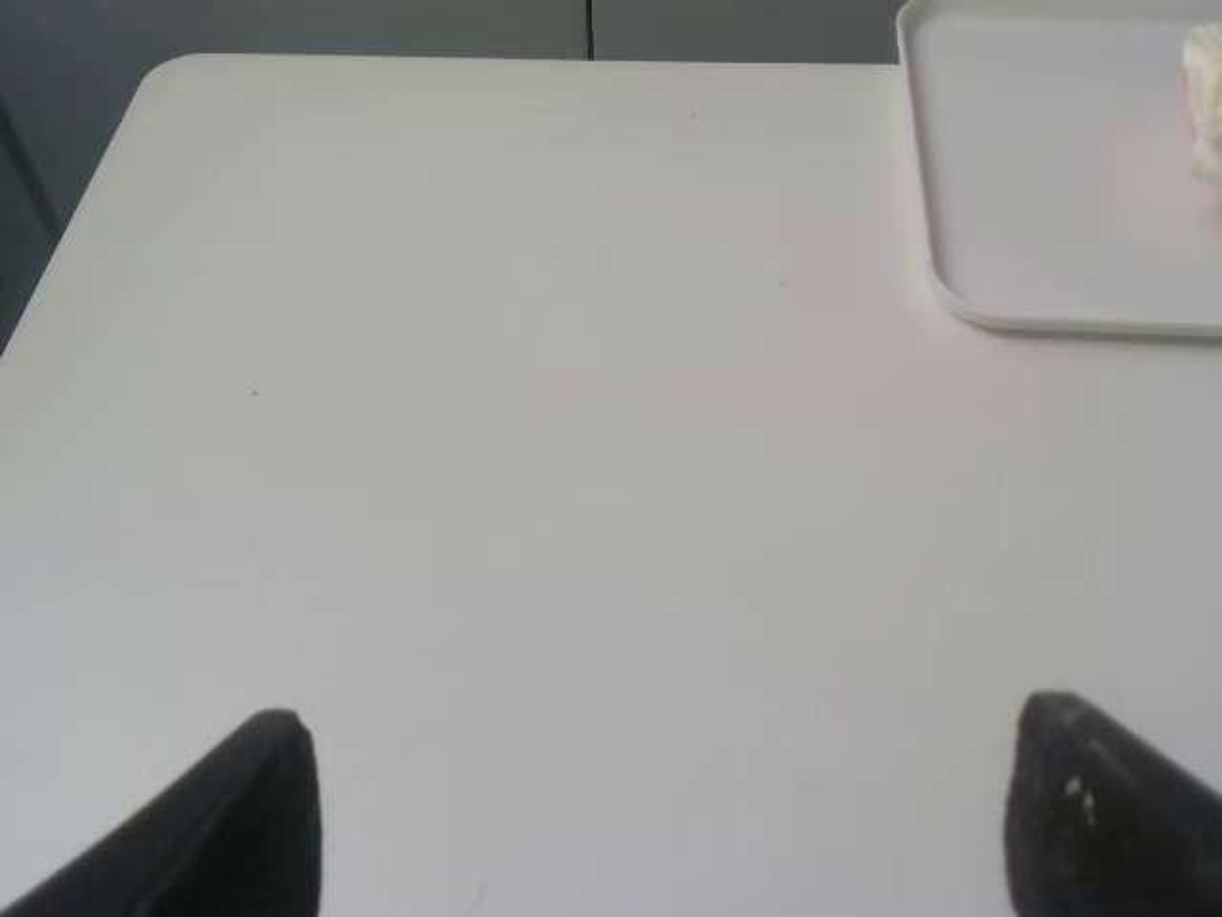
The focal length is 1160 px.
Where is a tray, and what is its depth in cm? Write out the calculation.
Location: (1072, 220)
Endpoints: (921, 168), (1188, 168)
Span in pixels = 1188 − 921 = 267 px
Actual span ≈ 13.3 cm
Distance from the camera = focal length × actual span ÷ span in pixels = 1160 × 13.3 ÷ 267 = 57.8 cm
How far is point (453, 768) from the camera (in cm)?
38.0
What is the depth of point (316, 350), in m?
0.50
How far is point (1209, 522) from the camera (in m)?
0.45
